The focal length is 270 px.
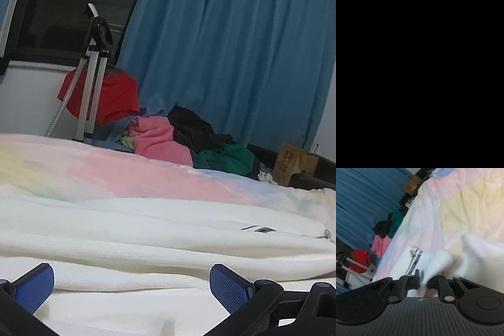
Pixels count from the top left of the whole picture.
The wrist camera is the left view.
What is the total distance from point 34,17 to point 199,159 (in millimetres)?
1402

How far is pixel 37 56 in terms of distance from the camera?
148.4cm

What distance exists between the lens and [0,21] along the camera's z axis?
3.983ft

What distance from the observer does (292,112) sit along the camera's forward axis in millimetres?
1962

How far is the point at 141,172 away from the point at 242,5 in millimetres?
1665

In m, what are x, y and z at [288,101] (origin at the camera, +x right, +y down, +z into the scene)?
(0.941, -0.537, 1.918)

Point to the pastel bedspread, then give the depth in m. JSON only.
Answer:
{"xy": [65, 163], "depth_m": 0.463}

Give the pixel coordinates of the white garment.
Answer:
(94, 239)

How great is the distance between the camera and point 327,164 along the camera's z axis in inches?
68.55

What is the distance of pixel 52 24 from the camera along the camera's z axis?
4.856ft

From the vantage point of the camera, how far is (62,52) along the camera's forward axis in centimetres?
154.1

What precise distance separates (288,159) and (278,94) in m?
0.509

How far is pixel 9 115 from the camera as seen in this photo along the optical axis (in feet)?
4.878

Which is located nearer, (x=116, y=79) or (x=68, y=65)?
(x=116, y=79)

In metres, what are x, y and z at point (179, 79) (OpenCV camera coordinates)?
(0.080, -0.558, 1.656)

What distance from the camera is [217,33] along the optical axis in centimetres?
164.2

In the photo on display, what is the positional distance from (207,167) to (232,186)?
2.277 feet

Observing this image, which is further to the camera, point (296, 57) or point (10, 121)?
point (296, 57)

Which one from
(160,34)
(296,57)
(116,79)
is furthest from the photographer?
(296,57)
